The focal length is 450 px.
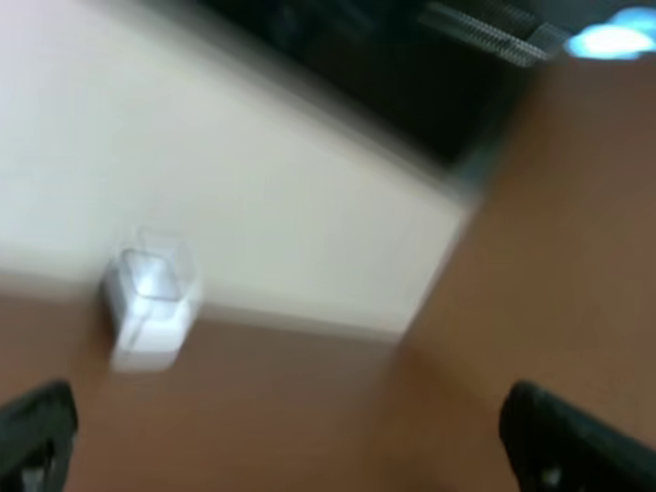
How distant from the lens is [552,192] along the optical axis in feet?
3.256

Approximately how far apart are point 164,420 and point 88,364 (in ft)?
0.343

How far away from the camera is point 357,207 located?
0.883 m

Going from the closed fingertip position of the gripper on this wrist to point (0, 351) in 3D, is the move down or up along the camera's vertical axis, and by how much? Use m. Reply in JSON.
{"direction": "down", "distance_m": 0.069}

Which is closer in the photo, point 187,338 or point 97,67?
point 97,67

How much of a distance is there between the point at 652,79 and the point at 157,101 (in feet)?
3.049

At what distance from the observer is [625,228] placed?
2.928 ft

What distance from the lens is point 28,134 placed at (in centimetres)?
48.1

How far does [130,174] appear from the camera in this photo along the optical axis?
22.73 inches

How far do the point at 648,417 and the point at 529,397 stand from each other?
92.3 cm

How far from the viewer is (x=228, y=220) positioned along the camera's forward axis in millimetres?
709

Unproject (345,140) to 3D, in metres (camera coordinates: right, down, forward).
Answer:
(0.028, -0.188, 0.792)

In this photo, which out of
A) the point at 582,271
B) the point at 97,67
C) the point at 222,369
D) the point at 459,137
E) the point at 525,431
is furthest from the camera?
the point at 459,137

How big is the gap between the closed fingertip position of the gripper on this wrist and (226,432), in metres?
0.418

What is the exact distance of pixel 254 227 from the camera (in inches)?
29.46

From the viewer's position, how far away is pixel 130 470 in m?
0.354

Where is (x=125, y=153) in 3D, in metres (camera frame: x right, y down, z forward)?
(-0.267, -0.122, 0.560)

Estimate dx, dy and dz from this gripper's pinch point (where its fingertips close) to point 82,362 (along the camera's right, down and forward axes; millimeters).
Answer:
(-250, 90, 351)

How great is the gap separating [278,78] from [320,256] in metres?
0.351

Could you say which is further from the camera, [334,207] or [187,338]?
[334,207]

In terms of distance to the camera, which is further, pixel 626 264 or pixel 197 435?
pixel 626 264

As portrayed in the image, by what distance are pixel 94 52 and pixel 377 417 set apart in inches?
24.58

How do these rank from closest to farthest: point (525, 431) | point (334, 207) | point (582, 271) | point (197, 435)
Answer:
point (525, 431) < point (197, 435) < point (334, 207) < point (582, 271)

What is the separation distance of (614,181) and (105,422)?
97.5cm

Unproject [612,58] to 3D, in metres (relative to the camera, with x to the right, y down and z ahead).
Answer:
(0.585, -0.389, 0.969)

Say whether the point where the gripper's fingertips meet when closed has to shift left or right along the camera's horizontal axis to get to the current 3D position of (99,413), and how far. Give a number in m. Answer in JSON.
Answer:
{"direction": "left", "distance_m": 0.204}

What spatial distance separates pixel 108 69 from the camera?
0.509m
